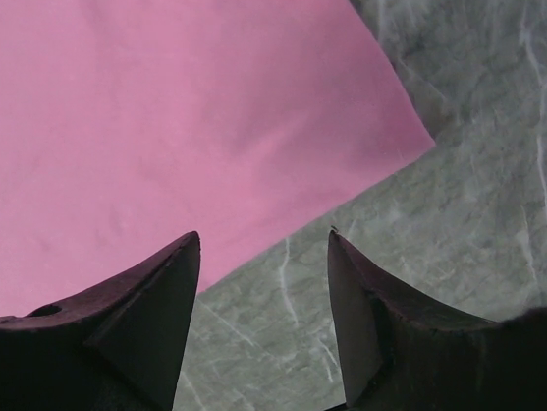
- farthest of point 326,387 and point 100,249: Point 326,387.
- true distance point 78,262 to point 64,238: 0.7 in.
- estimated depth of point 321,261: 8.3 in.
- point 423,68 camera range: 6.2 in.
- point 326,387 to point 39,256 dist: 7.9 in.
